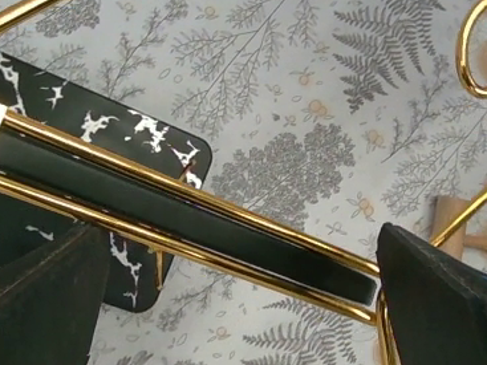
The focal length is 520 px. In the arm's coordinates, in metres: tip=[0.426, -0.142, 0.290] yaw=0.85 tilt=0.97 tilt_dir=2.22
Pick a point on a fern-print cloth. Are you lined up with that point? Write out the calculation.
Fern-print cloth: at (304, 52)
Where the gripper would land if lowered vertically: (237, 235)
Error right in the picture ≈ 0.127 m
Error up in the picture ≈ 0.141 m
Picture right, in the arm's axes = (cos(yaw), sin(yaw)) = (cos(0.85), sin(0.85)) = (0.660, 0.751)
Picture up, in the arm's axes = (-sin(yaw), cos(yaw)) = (-0.751, 0.660)
Move = error right × picture right + error up × picture up = 0.127 × (0.660, 0.751) + 0.141 × (-0.751, 0.660) = (-0.022, 0.188) m
Target = tip + move = (0.426, -0.142) + (-0.022, 0.188) = (0.404, 0.046) m
Length of the move = √((-0.022)² + 0.188²) = 0.189 m
Lined up (within 0.02 m)? 0.189 ≥ 0.02, so no
